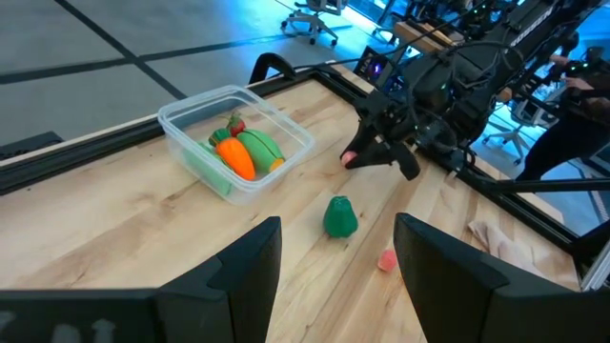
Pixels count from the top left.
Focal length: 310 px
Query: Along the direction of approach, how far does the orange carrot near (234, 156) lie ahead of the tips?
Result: 31.6 cm
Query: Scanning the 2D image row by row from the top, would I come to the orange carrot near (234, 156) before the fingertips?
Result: Yes
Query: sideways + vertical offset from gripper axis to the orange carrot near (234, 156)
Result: Left by 11.3 cm, then down by 6.8 cm
